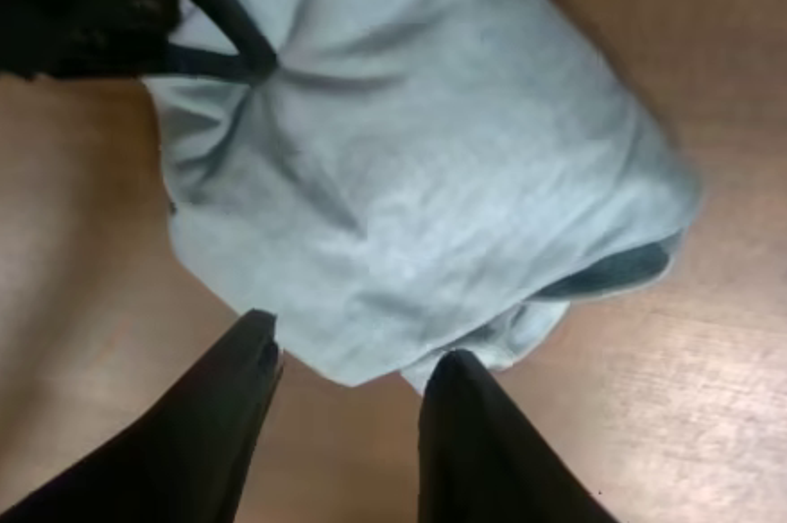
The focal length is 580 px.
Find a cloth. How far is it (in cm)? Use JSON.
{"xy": [438, 187], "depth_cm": 23.4}
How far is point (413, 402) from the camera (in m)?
0.300
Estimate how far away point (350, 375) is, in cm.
28.4
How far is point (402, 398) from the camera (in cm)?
30.1
